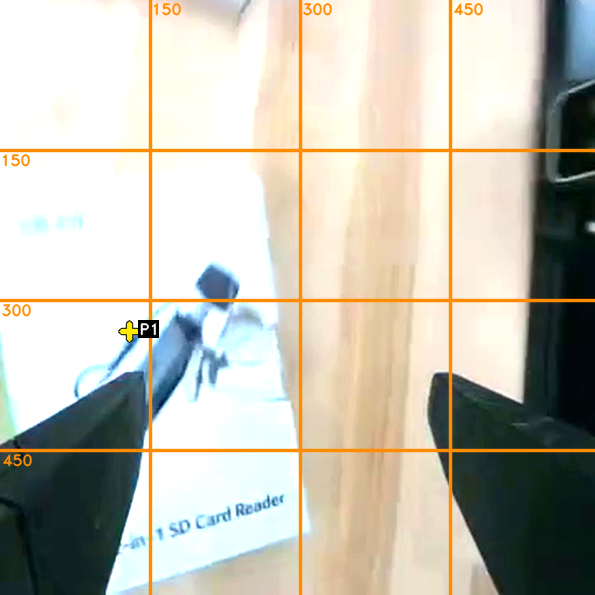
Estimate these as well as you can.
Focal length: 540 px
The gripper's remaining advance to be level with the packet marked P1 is 4.9 centimeters.
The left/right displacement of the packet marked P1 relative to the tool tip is 4.4 centimeters left.
